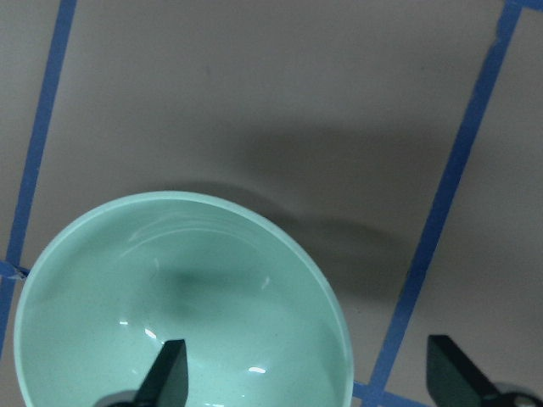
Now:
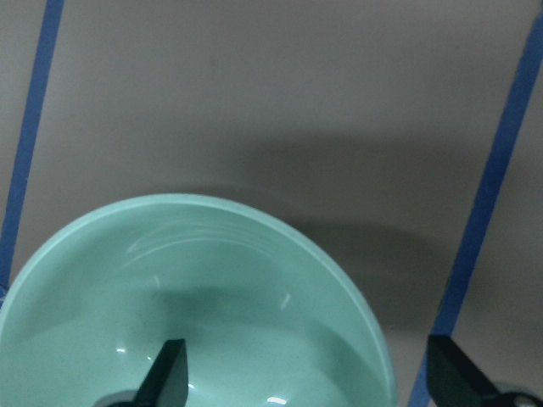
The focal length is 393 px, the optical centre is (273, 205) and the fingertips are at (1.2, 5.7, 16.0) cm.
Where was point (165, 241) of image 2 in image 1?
[163, 230]
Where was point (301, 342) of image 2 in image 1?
[279, 321]
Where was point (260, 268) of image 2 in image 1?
[246, 256]
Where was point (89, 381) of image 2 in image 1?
[94, 350]
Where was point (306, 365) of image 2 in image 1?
[283, 342]
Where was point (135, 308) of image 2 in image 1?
[135, 287]
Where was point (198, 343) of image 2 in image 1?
[190, 320]
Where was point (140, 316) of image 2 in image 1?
[140, 294]
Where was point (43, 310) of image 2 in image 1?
[58, 288]
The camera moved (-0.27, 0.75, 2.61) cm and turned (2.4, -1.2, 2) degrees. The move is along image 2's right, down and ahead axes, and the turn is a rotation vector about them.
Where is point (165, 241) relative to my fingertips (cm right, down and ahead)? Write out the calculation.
Match in image 1: (163, 230)
Lens distortion: small
With the camera's turn undone = (163, 230) rotated by (-2.4, 1.2, -2) degrees = (173, 250)
Disparity in y = 250 - 241 = 9 px, too small to triangulate
Depth ≈ 17.8 cm
Right of the camera = (x - centre x) × depth / focal length = (165 - 273) × 17.8 / 393 = -4.9 cm
Down from the camera = (y - centre y) × depth / focal length = (241 - 205) × 17.8 / 393 = 1.6 cm
From the fingertips = (right, down, depth) - fingertips = (-4.9, 1.6, 17.8) - (1.2, 5.7, 16.0) = (-6.1, -4.1, 1.8) cm
Between the fingers? no
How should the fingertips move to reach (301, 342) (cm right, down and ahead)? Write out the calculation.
Match in image 1: (279, 321)
Lens distortion: small
With the camera's turn undone = (279, 321) rotated by (-2.4, 1.2, -2) degrees = (292, 339)
Disparity in x = 292 - 301 = -9 px, too small to triangulate
Depth ≈ 18.6 cm
Right of the camera = (x - centre x) × depth / focal length = (301 - 273) × 18.6 / 393 = 1.3 cm
Down from the camera = (y - centre y) × depth / focal length = (342 - 205) × 18.6 / 393 = 6.5 cm
From the fingertips = (right, down, depth) - fingertips = (1.3, 6.5, 18.6) - (1.2, 5.7, 16.0) = (0.1, 0.8, 2.6) cm
Between the fingers? no
